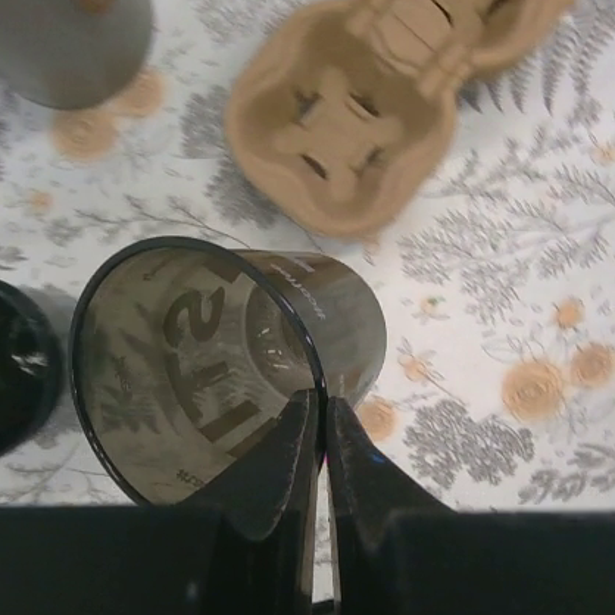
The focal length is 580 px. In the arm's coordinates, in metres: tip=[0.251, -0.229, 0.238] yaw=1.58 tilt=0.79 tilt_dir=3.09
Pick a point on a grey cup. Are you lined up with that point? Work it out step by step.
Grey cup: at (44, 33)
Where the gripper would land if lowered vertically: (306, 338)
Error right in the image ≈ -0.122 m
Error up in the image ≈ 0.147 m
Image right, in the arm's axes = (cos(yaw), sin(yaw)) = (cos(1.58), sin(1.58)) = (-0.009, 1.000)
Image up, in the arm's axes = (-sin(yaw), cos(yaw)) = (-1.000, -0.009)
Move = error right × image right + error up × image up = -0.122 × (-0.009, 1.000) + 0.147 × (-1.000, -0.009) = (-0.146, -0.123) m
New position = tip + move = (0.251, -0.229) + (-0.146, -0.123) = (0.105, -0.352) m
Distance to move = √((-0.146)² + (-0.123)²) = 0.191 m
Lined up (within 0.02 m)? 0.191 ≥ 0.02, so no
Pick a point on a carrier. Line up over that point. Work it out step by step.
Carrier: at (367, 114)
Where the gripper would land if lowered vertically: (306, 338)
Error right in the image ≈ 0.033 m
Error up in the image ≈ 0.131 m
Image right, in the arm's axes = (cos(yaw), sin(yaw)) = (cos(1.58), sin(1.58)) = (-0.009, 1.000)
Image up, in the arm's axes = (-sin(yaw), cos(yaw)) = (-1.000, -0.009)
Move = error right × image right + error up × image up = 0.033 × (-0.009, 1.000) + 0.131 × (-1.000, -0.009) = (-0.131, 0.032) m
New position = tip + move = (0.251, -0.229) + (-0.131, 0.032) = (0.120, -0.197) m
Distance to move = √((-0.131)² + 0.032²) = 0.135 m
Lined up already (within 0.02 m)? 0.135 ≥ 0.02, so no
